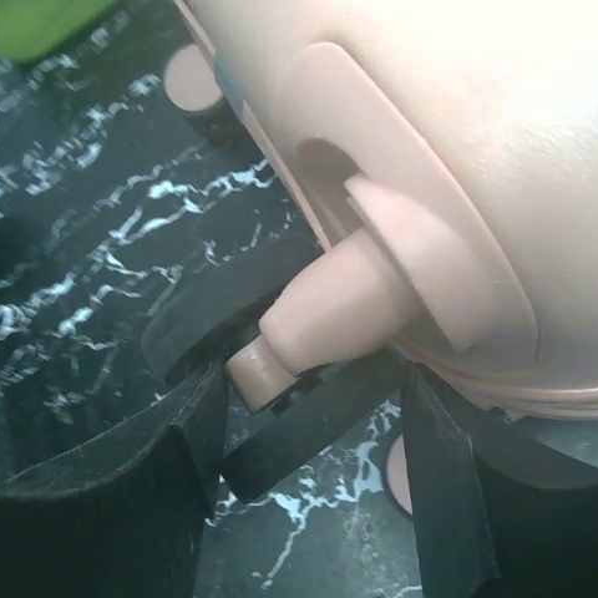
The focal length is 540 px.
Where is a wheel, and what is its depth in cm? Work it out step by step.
Pixel: (203, 324)
Endpoints: (147, 361), (316, 244)
Apparent size = √((316 − 147)² + (361 − 244)²) = 206 px
True size ≈ 5.3 cm
Distance from the camera = focal length × true size / apparent size = 540 × 5.3 / 206 = 13.9 cm
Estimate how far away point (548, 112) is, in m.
0.088
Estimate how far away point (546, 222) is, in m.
0.091
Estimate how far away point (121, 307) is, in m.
0.395
